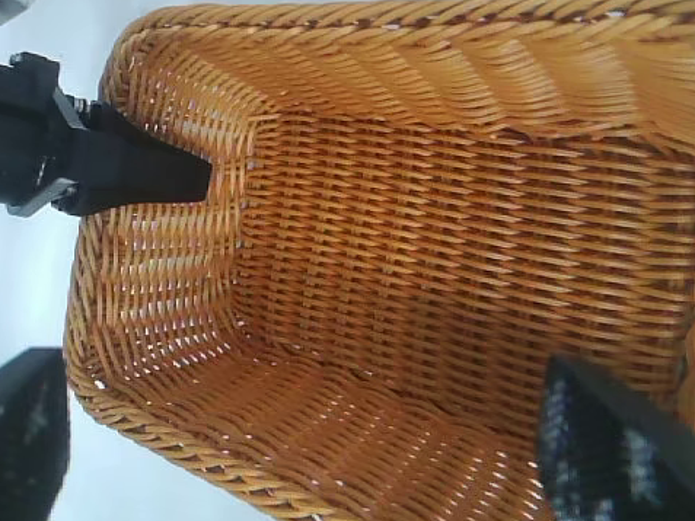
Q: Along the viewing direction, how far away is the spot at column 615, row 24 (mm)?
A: The spot at column 615, row 24 sits about 209 millimetres away.
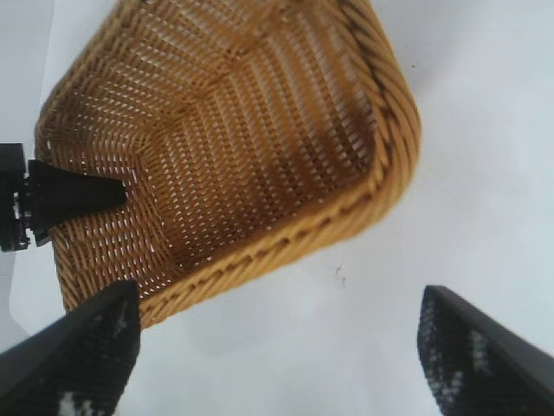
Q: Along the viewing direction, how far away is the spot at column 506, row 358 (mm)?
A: The spot at column 506, row 358 sits about 83 millimetres away.
